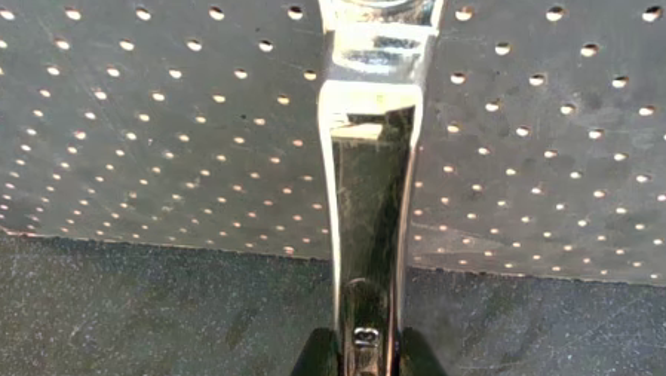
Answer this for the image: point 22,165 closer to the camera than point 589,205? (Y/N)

N

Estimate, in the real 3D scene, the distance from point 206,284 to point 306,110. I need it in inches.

6.6

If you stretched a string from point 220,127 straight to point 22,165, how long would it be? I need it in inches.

5.3

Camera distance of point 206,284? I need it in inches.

12.3

